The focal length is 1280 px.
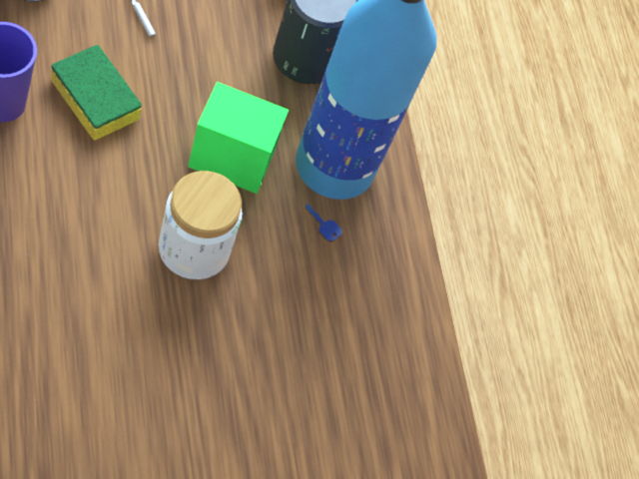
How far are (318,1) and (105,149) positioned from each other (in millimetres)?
268

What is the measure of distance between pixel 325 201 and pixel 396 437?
265 mm

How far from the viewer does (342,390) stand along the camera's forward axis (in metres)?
1.254

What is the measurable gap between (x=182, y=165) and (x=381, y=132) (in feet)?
0.732

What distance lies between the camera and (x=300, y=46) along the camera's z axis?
4.454 ft

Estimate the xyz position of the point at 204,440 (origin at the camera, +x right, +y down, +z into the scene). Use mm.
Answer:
(-108, 188, 1201)

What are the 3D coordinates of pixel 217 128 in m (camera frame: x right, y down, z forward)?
(-0.101, -0.110, 1.266)

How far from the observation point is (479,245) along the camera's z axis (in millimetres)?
2249

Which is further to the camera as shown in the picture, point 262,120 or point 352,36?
point 262,120

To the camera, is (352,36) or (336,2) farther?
(336,2)

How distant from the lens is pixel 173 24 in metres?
1.416

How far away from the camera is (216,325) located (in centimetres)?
125.8

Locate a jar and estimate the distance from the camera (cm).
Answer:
(200, 225), 119.1 cm

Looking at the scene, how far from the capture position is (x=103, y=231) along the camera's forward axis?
128.1 cm

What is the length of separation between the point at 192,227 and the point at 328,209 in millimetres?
204

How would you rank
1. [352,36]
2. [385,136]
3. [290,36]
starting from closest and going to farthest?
1. [352,36]
2. [385,136]
3. [290,36]

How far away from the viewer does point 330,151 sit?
1.283 meters

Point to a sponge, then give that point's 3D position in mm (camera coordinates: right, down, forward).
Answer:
(96, 92), at (-229, -151, 1321)

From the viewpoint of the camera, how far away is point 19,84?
1254mm
